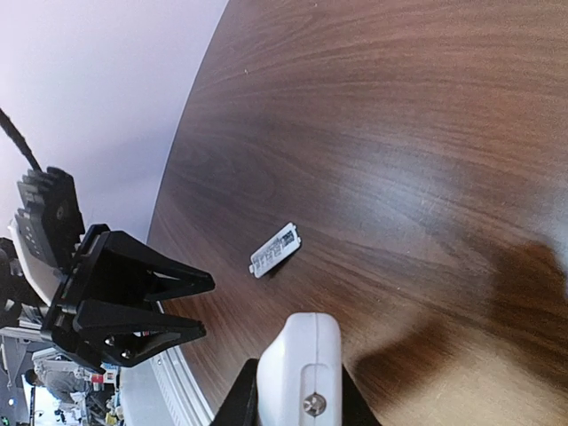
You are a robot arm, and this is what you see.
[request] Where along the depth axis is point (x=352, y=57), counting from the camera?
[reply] 9.0 inches.
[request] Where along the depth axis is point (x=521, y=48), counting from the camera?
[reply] 4.7 inches.
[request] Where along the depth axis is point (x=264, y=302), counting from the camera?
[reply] 10.2 inches.
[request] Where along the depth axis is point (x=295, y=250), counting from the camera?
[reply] 9.5 inches.
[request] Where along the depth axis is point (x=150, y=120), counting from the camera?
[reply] 24.4 inches.
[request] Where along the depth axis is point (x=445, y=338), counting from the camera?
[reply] 5.3 inches.
